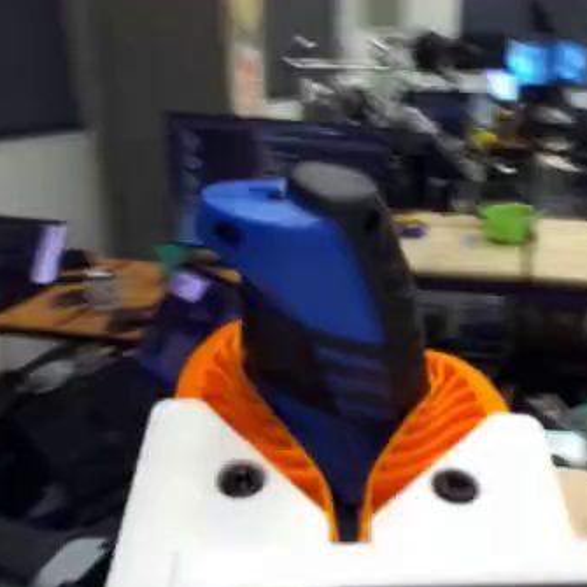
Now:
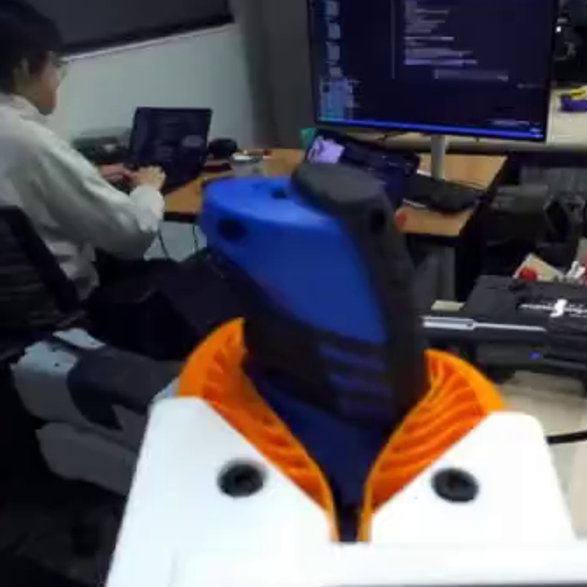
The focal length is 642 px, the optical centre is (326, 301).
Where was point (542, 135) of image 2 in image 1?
hidden
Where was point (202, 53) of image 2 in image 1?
[51, 159]
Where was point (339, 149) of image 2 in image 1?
[199, 284]
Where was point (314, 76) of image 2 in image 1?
[174, 201]
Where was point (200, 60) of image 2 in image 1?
[51, 165]
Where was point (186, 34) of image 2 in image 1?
[37, 139]
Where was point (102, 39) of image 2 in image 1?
out of view
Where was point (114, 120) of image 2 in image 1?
out of view
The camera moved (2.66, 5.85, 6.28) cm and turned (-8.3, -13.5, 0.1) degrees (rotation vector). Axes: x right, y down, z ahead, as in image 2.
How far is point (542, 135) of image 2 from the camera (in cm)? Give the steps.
Same point in image 1: hidden, so can't triangulate
Estimated depth ≈ 135.3 cm
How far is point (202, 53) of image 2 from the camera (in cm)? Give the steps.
Same point in image 1: (51, 159)
Lens distortion: small
With the camera's turn undone = (51, 159) rotated by (8.3, 13.5, -0.1) degrees = (209, 71)
Disparity in y = 71 − 53 = 18 px
Pixels from centre = 71 − 301 = -230 px
Depth = (focal length × move down − pixels from centre × move ahead) / disparity = (642 × 5.85 − (-230) × 6.28) / 18 = (3755.7 − (-1444.4)) / 18 = 5200.1 / 18 = 288.9 cm
